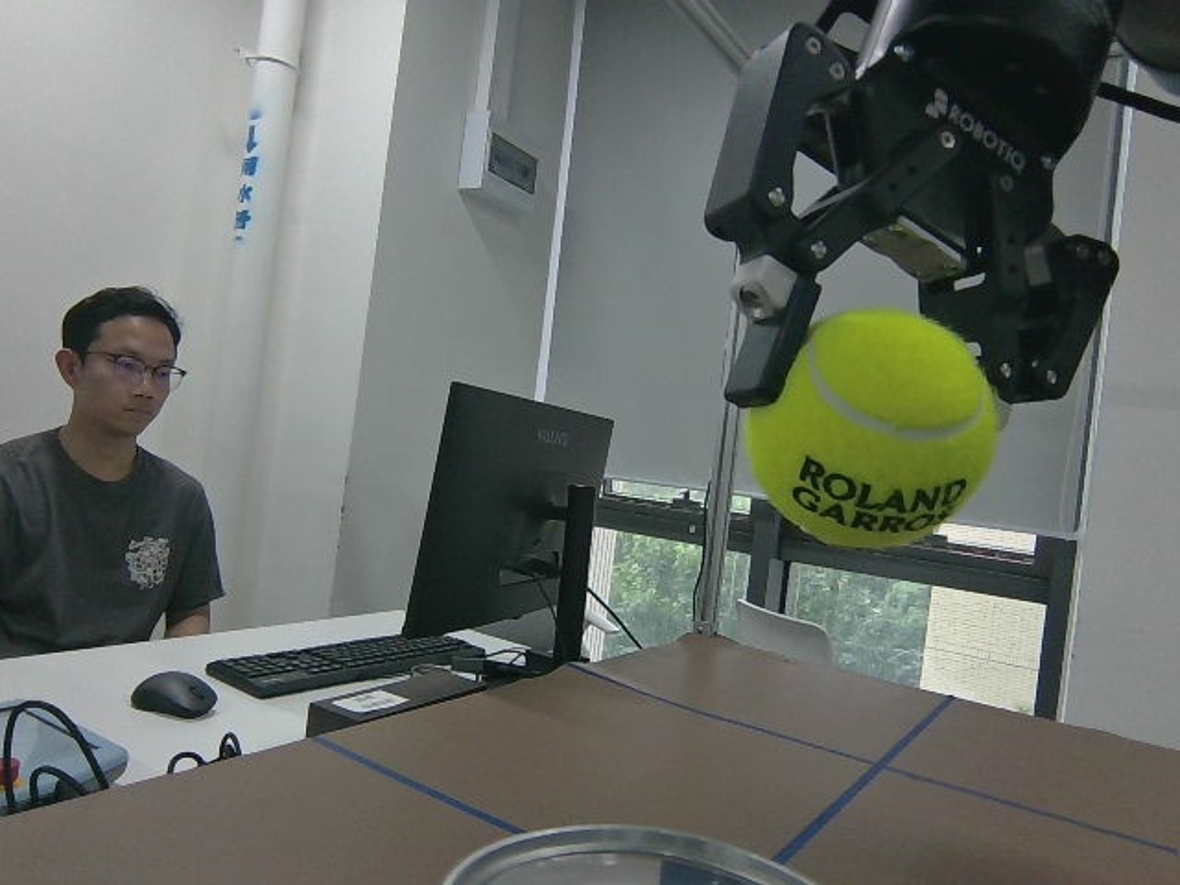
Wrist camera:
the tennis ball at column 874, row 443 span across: 5.7 centimeters
